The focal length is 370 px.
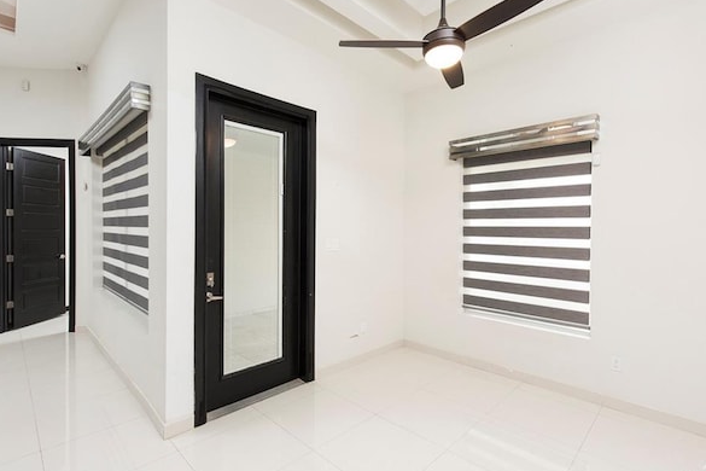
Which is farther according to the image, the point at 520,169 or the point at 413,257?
the point at 413,257

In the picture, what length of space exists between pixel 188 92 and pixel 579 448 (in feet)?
11.9

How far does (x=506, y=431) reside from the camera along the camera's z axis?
2.63 meters

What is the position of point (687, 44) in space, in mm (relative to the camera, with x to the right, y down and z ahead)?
(2435, -1393, 2618)

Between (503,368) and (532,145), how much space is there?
2.15 meters

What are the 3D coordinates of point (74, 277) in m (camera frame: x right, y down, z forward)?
(-3.75, 0.56, 5.01)

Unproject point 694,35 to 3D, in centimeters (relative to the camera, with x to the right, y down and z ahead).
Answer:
(246, -144, 259)

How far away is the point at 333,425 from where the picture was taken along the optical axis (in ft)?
8.91

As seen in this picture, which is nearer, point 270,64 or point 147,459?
point 147,459

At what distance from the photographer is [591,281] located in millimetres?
3069

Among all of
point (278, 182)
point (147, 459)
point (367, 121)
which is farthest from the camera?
point (367, 121)

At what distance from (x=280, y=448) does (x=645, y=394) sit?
9.09 feet

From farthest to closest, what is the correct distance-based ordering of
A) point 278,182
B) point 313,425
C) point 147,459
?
point 278,182 > point 313,425 > point 147,459

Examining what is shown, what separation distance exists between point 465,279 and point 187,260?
9.04ft

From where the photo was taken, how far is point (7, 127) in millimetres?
4842

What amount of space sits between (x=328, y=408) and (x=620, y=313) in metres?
2.48

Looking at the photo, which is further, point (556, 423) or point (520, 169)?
point (520, 169)

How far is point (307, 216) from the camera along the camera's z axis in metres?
3.43

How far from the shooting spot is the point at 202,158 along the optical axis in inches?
105

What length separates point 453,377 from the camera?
3589mm

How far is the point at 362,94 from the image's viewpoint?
3.98 metres

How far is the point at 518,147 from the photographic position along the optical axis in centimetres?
339

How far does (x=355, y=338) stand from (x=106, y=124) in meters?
3.05
